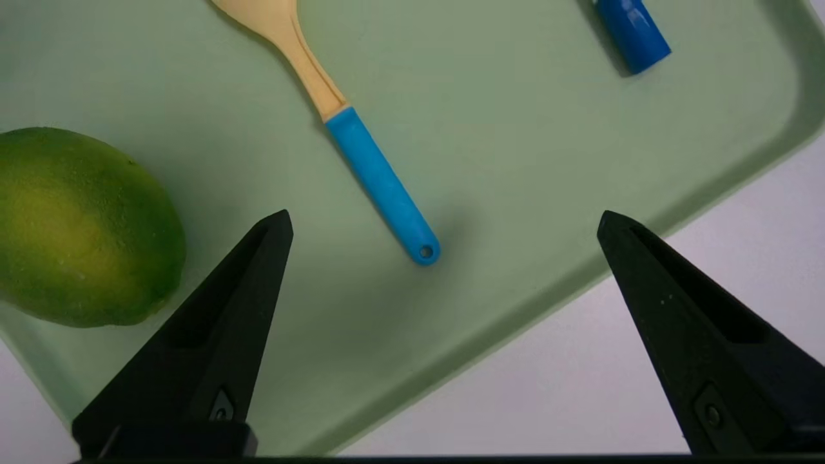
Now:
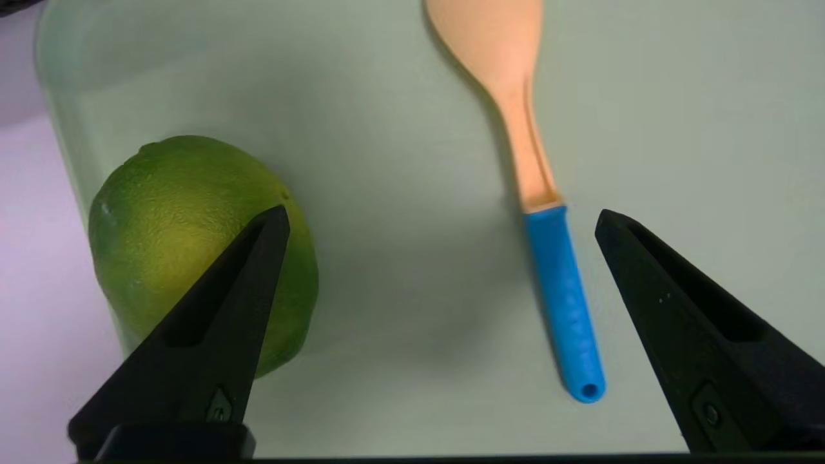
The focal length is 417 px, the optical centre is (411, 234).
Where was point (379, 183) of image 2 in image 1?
[211, 142]
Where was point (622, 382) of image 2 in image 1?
[453, 236]
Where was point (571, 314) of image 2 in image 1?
[390, 190]
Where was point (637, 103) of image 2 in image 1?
[390, 17]
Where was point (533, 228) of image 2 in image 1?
[336, 131]
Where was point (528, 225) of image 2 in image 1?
[330, 130]
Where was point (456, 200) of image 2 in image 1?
[277, 135]
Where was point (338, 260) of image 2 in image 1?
[196, 215]
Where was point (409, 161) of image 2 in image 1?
[229, 116]
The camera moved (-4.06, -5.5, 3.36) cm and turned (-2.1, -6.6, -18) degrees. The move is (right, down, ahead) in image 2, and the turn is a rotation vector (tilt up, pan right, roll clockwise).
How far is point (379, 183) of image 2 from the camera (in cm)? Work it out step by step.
In image 1: (211, 142)
Lens distortion: small
Without the rotation = (211, 142) rotated by (2.1, 6.6, 18) degrees = (303, 82)
Parallax in y = 82 - 183 = -101 px
Pixels from centre = 82 - 234 = -152 px
Depth = (focal length · move down - pixels from centre · move ahead) / parallax = (417 · (-5.5) - (-152) · 3.36) / (-101) = (-2293.5 - (-510.72)) / (-101) = -1782.78 / (-101) = 17.7 cm
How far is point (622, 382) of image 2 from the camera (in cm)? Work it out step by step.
In image 1: (453, 236)
Lens distortion: small
Without the rotation = (453, 236) rotated by (2.1, 6.6, 18) degrees = (501, 242)
Parallax in y = 242 - 382 = -140 px
Pixels from centre = 242 - 234 = 8 px
Depth = (focal length · move down - pixels from centre · move ahead) / parallax = (417 · (-5.5) - 8 · 3.36) / (-140) = (-2293.5 - 26.88) / (-140) = -2320.38 / (-140) = 16.6 cm
